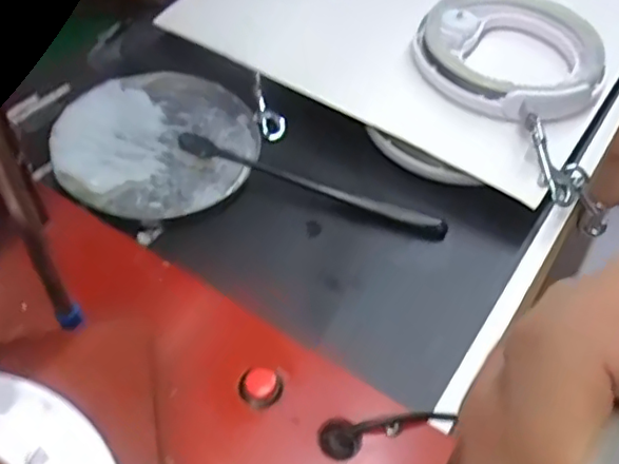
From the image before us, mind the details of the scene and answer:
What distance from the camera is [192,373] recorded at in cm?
27.0

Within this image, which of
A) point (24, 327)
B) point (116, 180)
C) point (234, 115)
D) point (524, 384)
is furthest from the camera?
point (234, 115)

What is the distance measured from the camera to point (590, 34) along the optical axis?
44.7 centimetres

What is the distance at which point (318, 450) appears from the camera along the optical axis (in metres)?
0.26

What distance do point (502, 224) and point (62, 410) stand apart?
0.888ft

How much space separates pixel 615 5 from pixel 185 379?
34.69 inches

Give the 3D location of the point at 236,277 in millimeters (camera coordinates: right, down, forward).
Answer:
(-42, 27, 369)

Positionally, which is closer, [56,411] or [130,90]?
[56,411]

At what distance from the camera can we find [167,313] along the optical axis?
11.20 inches

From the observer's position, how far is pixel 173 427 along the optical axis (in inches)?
10.11

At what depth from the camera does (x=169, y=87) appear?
0.45m

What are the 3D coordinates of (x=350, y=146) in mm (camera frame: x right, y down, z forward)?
(28, -58, 431)

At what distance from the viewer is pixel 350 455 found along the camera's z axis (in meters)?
0.26

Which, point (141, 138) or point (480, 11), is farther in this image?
point (480, 11)

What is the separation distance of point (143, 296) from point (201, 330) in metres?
0.03

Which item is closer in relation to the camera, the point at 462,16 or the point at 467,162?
the point at 462,16

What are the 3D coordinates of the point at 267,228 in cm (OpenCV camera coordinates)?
(-2.6, -0.2, 39.3)

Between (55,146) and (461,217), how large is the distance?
257mm

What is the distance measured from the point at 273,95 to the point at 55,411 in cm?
27.1

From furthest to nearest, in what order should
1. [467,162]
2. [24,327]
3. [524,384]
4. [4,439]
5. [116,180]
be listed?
[467,162], [116,180], [24,327], [4,439], [524,384]

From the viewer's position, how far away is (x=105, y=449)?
0.717 feet

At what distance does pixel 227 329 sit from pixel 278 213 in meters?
0.13

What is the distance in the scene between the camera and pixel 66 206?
328mm
